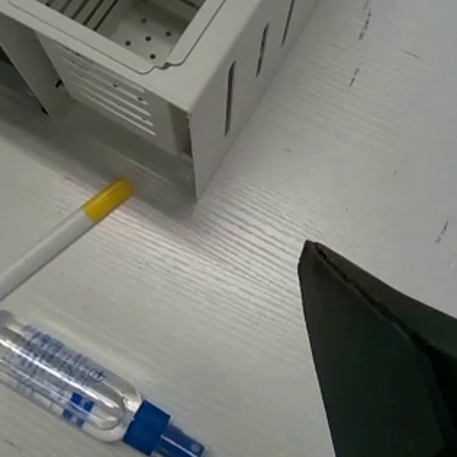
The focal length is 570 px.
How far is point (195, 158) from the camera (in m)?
0.261
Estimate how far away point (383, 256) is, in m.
0.315
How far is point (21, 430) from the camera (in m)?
0.306
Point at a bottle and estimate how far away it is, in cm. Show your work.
Position in the image: (19, 354)
Edges: (75, 425), (108, 370)
Apparent size = sqrt((108 - 75)^2 + (425 - 370)^2) = 64 px
Real size ≈ 3.5 cm
Distance = focal length * real size / apparent size = 570 * 3.5 / 64 = 31.2 cm
